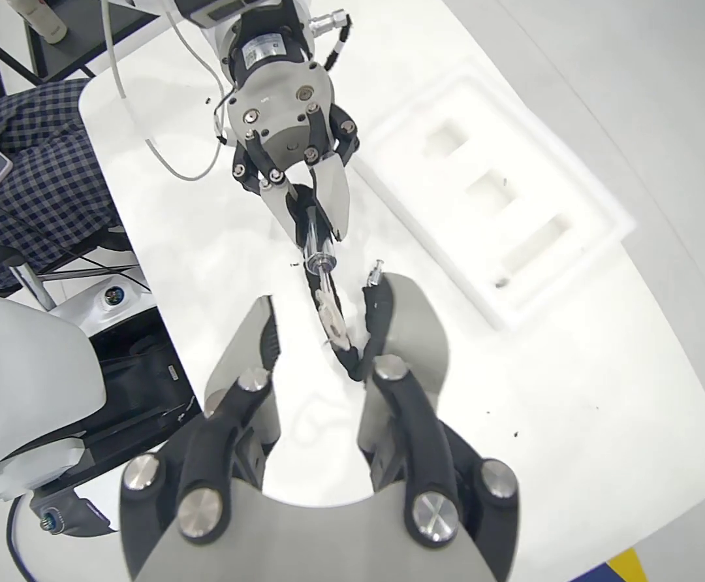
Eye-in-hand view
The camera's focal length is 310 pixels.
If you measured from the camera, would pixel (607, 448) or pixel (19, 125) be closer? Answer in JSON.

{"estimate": "pixel (607, 448)"}

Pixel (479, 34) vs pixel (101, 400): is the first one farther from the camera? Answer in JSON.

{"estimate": true}

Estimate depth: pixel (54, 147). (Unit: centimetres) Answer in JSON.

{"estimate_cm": 53.0}

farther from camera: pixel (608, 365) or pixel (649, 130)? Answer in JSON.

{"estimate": "pixel (649, 130)"}

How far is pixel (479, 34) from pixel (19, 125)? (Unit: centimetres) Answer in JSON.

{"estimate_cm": 146.4}

